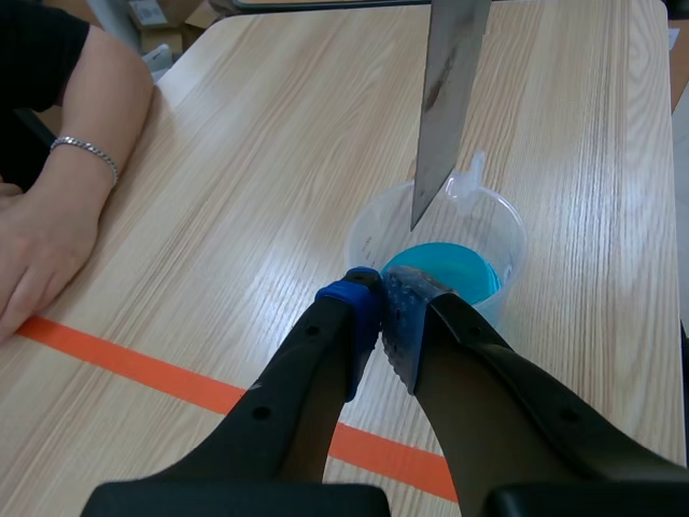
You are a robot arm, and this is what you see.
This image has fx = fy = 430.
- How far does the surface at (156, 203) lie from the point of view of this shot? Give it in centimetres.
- about 42.4 cm
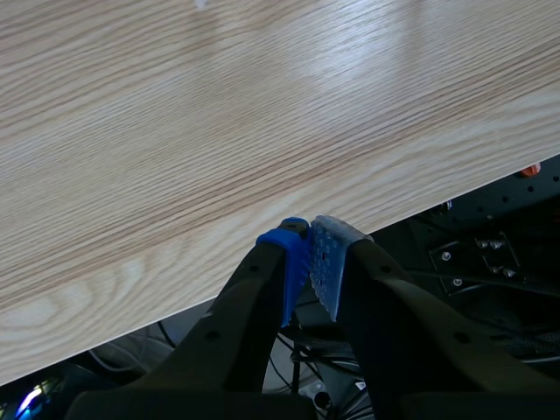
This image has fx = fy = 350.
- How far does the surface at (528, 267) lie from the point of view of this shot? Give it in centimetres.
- about 32.3 cm
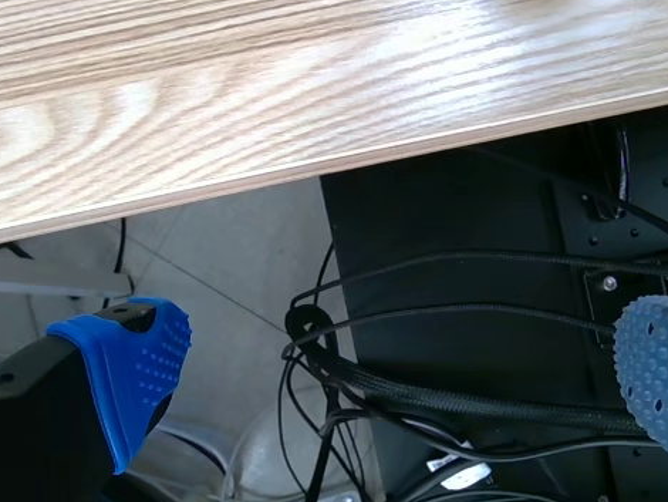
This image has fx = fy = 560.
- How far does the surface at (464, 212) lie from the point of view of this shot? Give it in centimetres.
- about 39.4 cm
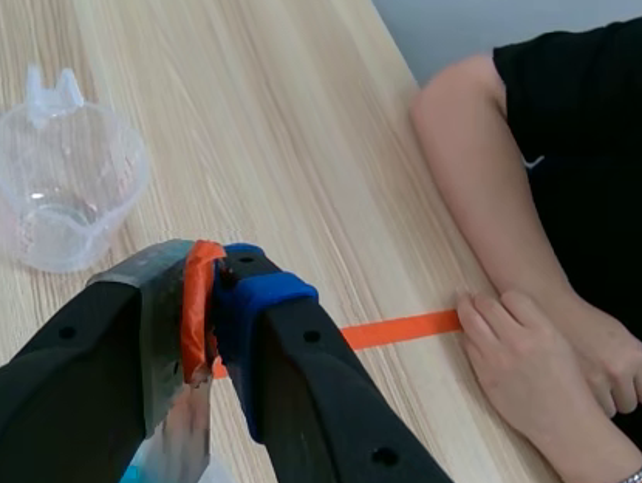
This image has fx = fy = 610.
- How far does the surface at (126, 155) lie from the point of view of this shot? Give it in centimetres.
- about 38.7 cm
